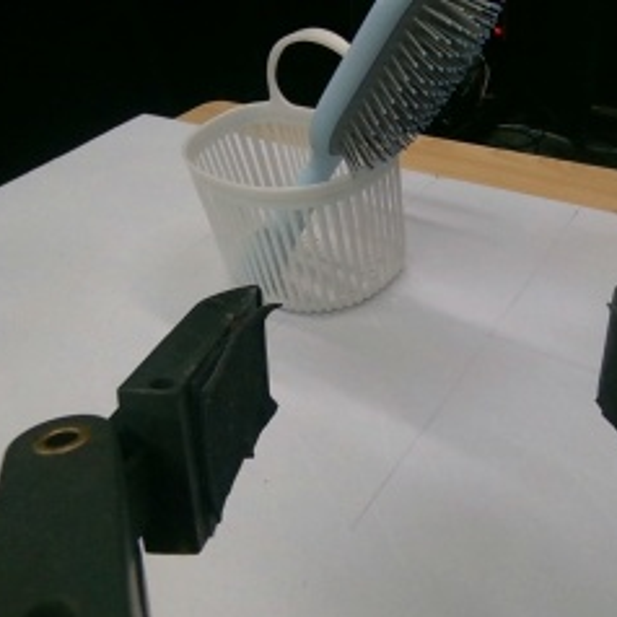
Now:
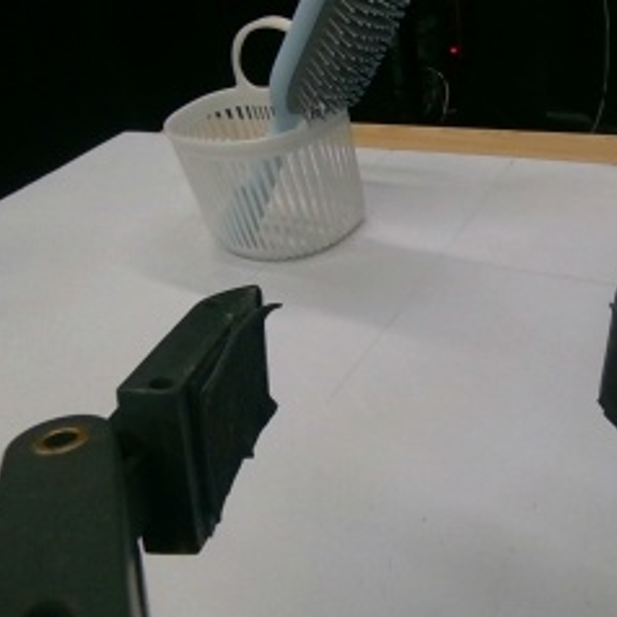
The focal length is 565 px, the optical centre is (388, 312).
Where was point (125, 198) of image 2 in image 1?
[136, 201]
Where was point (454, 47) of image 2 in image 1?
[499, 28]
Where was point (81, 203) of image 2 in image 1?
[87, 201]
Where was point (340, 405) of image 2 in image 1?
[365, 538]
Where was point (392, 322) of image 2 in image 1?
[431, 423]
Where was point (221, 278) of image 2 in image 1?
hidden
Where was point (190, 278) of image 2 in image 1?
hidden
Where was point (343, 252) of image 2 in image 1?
[377, 312]
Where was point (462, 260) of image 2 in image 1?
[517, 343]
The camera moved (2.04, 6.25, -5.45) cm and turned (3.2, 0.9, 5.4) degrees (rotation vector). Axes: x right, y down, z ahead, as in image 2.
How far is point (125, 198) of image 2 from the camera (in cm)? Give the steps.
Same point in image 1: (136, 201)
Lens distortion: small
With the camera's turn undone = (136, 201) rotated by (-3.2, -0.9, -5.4) degrees = (120, 257)
Shift in y = 257 - 198 = 59 px
Pixels from centre = 257 - 312 = -55 px
Depth = (focal length · move down - pixels from centre · move ahead) / shift = (565 · 6.25 - (-55) · (-5.45)) / 59 = (3531.25 - 299.75) / 59 = 3231.5 / 59 = 54.8 cm
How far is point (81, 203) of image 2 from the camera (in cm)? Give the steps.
Same point in image 1: (87, 201)
Lens distortion: small
With the camera's turn undone = (87, 201) rotated by (-3.2, -0.9, -5.4) degrees = (70, 262)
Shift in y = 262 - 203 = 59 px
Pixels from centre = 262 - 312 = -50 px
Depth = (focal length · move down - pixels from centre · move ahead) / shift = (565 · 6.25 - (-50) · (-5.45)) / 59 = (3531.25 - 272.5) / 59 = 3258.75 / 59 = 55.2 cm
